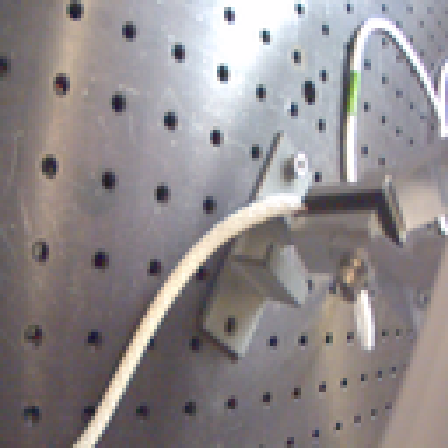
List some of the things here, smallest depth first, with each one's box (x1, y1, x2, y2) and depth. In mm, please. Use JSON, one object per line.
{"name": "white cable", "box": [74, 192, 301, 448], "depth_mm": 140}
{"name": "gray metal bracket", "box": [203, 133, 312, 357], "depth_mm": 154}
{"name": "white cable", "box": [343, 18, 448, 182], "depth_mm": 221}

